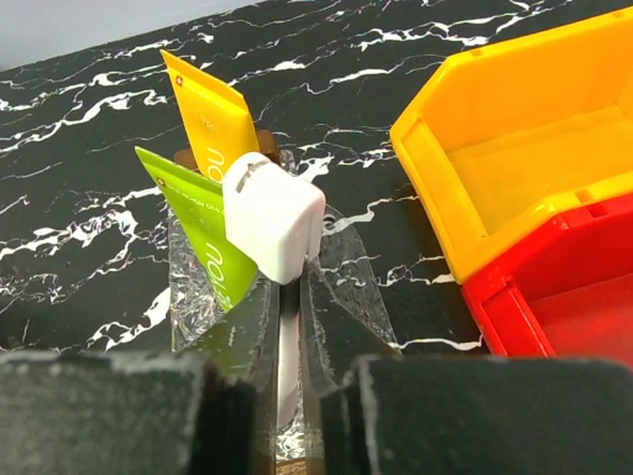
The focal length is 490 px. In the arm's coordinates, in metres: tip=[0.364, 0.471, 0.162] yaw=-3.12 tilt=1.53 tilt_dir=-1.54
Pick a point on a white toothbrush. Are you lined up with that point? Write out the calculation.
White toothbrush: at (266, 217)
Where the gripper would land if lowered vertically: (292, 277)
Offset right in the picture ≈ 0.001 m
Offset up in the picture ≈ -0.010 m (as if seen from straight overhead; perspective puts the point's pixel above the landing spot)
Picture right, in the arm's axes = (cos(yaw), sin(yaw)) = (cos(-3.12), sin(-3.12)) = (-1.000, -0.022)
Picture up, in the arm's axes = (-sin(yaw), cos(yaw)) = (0.022, -1.000)
Move = offset right × picture right + offset up × picture up = 0.001 × (-1.000, -0.022) + (-0.010) × (0.022, -1.000) = (-0.001, 0.010) m
New position = tip + move = (0.364, 0.471) + (-0.001, 0.010) = (0.363, 0.481) m
Distance to move = √((-0.001)² + 0.010²) = 0.010 m
Lined up (within 0.02 m)? 0.010 < 0.02, so yes
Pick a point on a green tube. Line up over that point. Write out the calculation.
Green tube: at (202, 252)
Where the gripper would land if lowered vertically: (292, 277)
Offset right in the picture ≈ -0.039 m
Offset up in the picture ≈ 0.028 m
Picture right, in the arm's axes = (cos(yaw), sin(yaw)) = (cos(-3.12), sin(-3.12)) = (-1.000, -0.022)
Picture up, in the arm's axes = (-sin(yaw), cos(yaw)) = (0.022, -1.000)
Move = offset right × picture right + offset up × picture up = -0.039 × (-1.000, -0.022) + 0.028 × (0.022, -1.000) = (0.040, -0.027) m
New position = tip + move = (0.364, 0.471) + (0.040, -0.027) = (0.404, 0.444) m
Distance to move = √(0.040² + (-0.027)²) = 0.048 m
Already lined up (within 0.02 m)? 0.048 ≥ 0.02, so no
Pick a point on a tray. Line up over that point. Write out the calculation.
Tray: at (349, 271)
Where the gripper would land if lowered vertically: (292, 277)
Offset right in the picture ≈ 0.015 m
Offset up in the picture ≈ 0.084 m
Picture right, in the arm's axes = (cos(yaw), sin(yaw)) = (cos(-3.12), sin(-3.12)) = (-1.000, -0.022)
Picture up, in the arm's axes = (-sin(yaw), cos(yaw)) = (0.022, -1.000)
Move = offset right × picture right + offset up × picture up = 0.015 × (-1.000, -0.022) + 0.084 × (0.022, -1.000) = (-0.013, -0.084) m
New position = tip + move = (0.364, 0.471) + (-0.013, -0.084) = (0.351, 0.387) m
Distance to move = √((-0.013)² + (-0.084)²) = 0.085 m
Already lined up (within 0.02 m)? 0.085 ≥ 0.02, so no
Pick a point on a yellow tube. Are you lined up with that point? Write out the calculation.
Yellow tube: at (209, 118)
Where the gripper would land if lowered vertically: (292, 277)
Offset right in the picture ≈ -0.032 m
Offset up in the picture ≈ 0.071 m
Picture right, in the arm's axes = (cos(yaw), sin(yaw)) = (cos(-3.12), sin(-3.12)) = (-1.000, -0.022)
Picture up, in the arm's axes = (-sin(yaw), cos(yaw)) = (0.022, -1.000)
Move = offset right × picture right + offset up × picture up = -0.032 × (-1.000, -0.022) + 0.071 × (0.022, -1.000) = (0.034, -0.070) m
New position = tip + move = (0.364, 0.471) + (0.034, -0.070) = (0.398, 0.401) m
Distance to move = √(0.034² + (-0.070)²) = 0.078 m
Lined up (within 0.02 m)? 0.078 ≥ 0.02, so no
